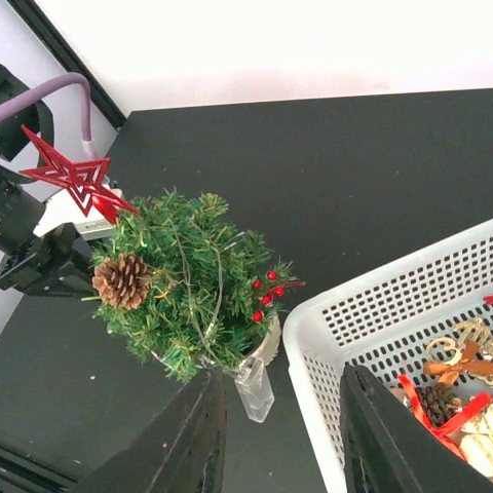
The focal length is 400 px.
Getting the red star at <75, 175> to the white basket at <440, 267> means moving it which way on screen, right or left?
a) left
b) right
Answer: b) right
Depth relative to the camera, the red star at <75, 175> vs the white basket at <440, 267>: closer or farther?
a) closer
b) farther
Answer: a) closer
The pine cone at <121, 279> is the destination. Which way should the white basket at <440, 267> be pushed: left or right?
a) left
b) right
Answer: a) left
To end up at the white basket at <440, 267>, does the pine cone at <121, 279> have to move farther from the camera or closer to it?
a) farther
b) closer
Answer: a) farther
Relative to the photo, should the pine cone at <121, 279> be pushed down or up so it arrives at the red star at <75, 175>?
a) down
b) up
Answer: b) up
